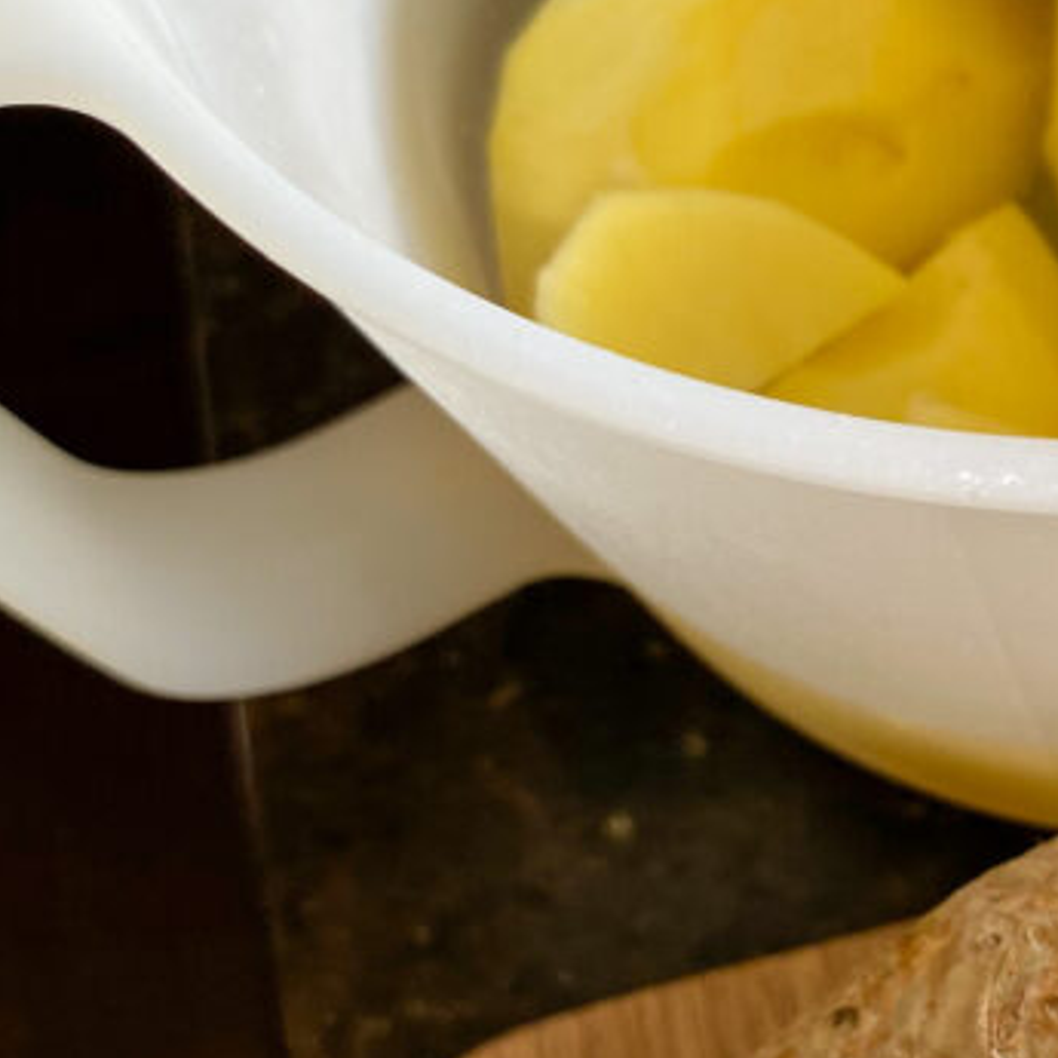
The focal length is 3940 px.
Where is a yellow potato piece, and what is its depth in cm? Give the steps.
Location: (768, 69)
Endpoints: (504, 75), (1044, 56)
Apparent size = √((1044 - 504)² + (75 - 56)²) = 540 px
Real size ≈ 5.2 cm
Depth = focal length × real size / apparent size = 3940 × 5.2 / 540 = 37.9 cm
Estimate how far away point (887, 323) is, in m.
0.372
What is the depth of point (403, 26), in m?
0.396
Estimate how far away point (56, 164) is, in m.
0.490
